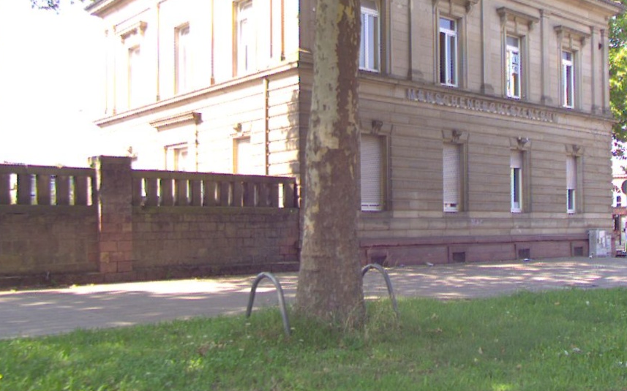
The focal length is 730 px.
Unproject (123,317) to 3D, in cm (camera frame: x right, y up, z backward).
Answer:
(-263, -163, -1010)

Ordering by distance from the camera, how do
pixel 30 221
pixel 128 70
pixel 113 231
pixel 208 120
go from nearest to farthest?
pixel 30 221 → pixel 113 231 → pixel 208 120 → pixel 128 70

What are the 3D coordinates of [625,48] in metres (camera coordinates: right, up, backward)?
(13.95, 6.34, -32.23)

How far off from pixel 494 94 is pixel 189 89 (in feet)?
32.2

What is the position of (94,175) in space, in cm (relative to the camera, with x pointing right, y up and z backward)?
(-465, 40, -1557)

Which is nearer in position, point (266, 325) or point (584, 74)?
point (266, 325)

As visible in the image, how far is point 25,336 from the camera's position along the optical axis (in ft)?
27.6

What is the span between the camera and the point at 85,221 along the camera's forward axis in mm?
15162

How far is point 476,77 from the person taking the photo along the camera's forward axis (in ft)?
77.2

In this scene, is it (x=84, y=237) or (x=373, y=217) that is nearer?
(x=84, y=237)

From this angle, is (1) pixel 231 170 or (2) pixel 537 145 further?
(2) pixel 537 145

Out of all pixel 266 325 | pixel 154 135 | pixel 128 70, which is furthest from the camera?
pixel 128 70

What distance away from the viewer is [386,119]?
817 inches

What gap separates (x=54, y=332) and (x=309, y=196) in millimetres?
3432

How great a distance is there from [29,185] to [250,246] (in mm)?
5307

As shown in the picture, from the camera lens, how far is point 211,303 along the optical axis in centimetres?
1169

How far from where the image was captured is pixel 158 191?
16527 millimetres

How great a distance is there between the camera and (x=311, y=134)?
27.2ft

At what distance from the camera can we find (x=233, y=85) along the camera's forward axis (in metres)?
21.2

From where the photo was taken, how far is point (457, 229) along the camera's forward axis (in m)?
22.5

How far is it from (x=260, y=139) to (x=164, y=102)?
5.51 meters

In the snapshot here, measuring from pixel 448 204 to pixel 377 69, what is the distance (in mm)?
4873

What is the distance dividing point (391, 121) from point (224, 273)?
22.5 feet
